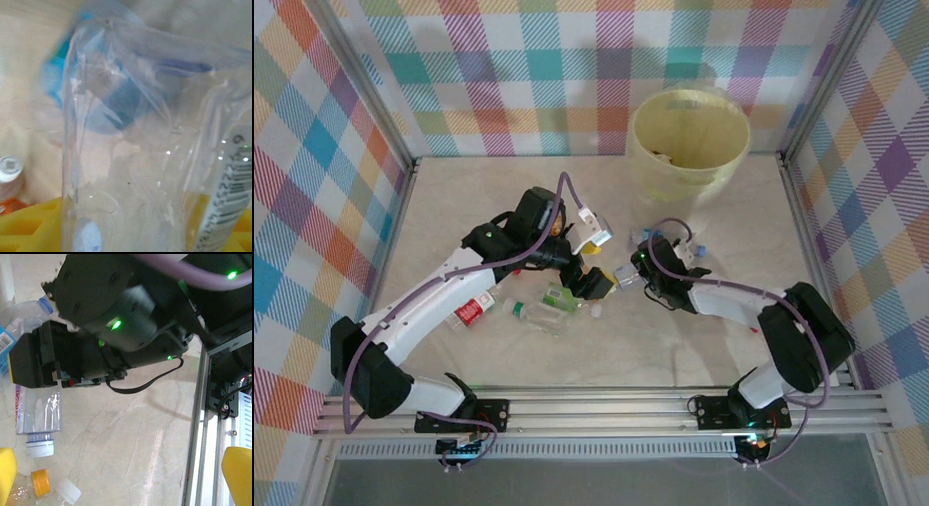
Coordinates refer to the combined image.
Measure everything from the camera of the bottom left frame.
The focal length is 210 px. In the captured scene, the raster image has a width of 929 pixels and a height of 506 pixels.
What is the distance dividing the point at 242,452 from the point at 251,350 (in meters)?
0.331

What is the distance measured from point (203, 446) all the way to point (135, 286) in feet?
1.140

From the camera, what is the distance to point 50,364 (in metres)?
0.199

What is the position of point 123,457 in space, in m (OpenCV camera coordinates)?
(-0.004, 0.125, 0.328)

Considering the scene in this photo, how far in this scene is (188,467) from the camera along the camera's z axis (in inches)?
13.89

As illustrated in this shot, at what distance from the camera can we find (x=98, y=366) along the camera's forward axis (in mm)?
204

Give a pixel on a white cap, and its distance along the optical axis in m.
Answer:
(40, 450), 0.242 m

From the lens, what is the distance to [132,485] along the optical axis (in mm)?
314

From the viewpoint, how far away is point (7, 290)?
12.59 inches

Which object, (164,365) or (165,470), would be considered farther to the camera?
(164,365)

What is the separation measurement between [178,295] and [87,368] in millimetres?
117

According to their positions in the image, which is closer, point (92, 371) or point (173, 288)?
point (173, 288)

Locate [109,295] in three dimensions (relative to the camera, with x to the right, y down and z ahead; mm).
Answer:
(-8, -44, 108)

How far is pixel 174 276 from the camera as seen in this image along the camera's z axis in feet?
0.350

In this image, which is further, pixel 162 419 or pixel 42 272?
pixel 42 272

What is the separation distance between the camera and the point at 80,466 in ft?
0.997

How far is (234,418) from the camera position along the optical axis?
0.422 metres

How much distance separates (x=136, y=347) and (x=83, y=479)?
9.22 inches
